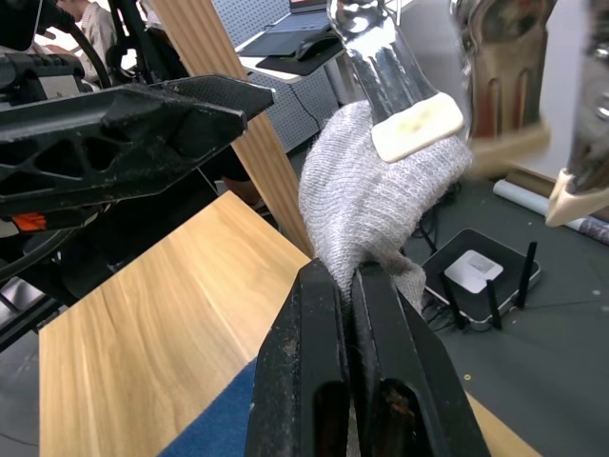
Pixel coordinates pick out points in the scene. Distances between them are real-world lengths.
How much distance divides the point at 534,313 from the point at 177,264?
0.83 meters

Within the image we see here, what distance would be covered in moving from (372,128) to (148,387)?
0.33m

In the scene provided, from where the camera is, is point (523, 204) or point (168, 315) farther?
point (523, 204)

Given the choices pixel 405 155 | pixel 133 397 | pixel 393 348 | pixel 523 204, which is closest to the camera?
pixel 393 348

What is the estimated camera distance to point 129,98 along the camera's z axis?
0.09 meters

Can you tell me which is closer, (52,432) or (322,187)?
(322,187)

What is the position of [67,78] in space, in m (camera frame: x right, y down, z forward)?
(-0.084, -0.052, 0.129)

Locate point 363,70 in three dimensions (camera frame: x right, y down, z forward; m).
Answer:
(0.015, -0.040, 0.095)

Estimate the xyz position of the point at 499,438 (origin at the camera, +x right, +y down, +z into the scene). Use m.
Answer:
(0.108, 0.118, 0.203)

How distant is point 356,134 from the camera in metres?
0.09

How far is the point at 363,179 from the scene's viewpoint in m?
0.09

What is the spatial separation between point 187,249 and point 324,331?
42.0cm

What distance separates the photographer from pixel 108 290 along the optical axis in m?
0.46

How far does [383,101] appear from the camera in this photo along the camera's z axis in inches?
3.58

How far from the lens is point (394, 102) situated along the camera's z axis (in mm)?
90

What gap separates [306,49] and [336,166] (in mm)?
885

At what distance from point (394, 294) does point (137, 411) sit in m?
0.33

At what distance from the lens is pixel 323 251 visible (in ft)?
0.29

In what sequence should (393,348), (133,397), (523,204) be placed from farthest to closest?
(523,204), (133,397), (393,348)

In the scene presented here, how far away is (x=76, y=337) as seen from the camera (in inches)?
16.61

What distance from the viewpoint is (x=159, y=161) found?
0.340 feet

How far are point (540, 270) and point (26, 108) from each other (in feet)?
3.40
